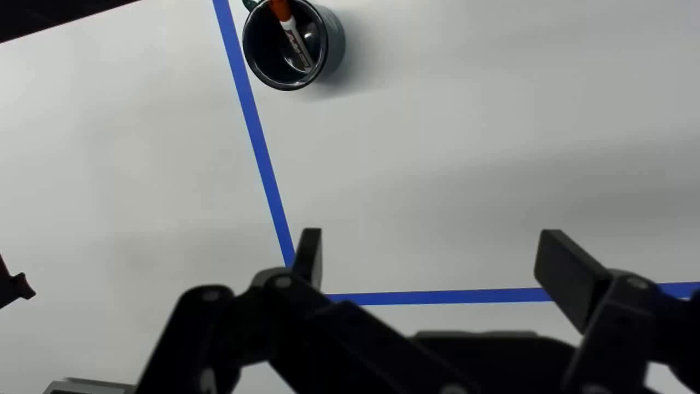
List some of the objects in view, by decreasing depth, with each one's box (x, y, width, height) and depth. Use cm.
- dark green mug: [242, 0, 104, 91]; 49.6 cm
- orange and white marker: [270, 0, 44, 72]; 43.4 cm

